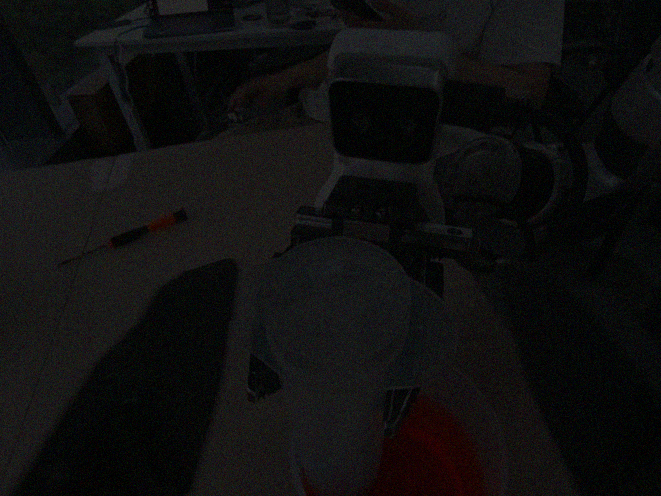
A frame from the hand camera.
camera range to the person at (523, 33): 77.5 cm
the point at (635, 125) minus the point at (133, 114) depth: -103.7 cm
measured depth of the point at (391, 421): 16.1 cm
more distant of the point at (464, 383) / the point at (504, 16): The point at (504, 16)
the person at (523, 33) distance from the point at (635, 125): 62.8 cm
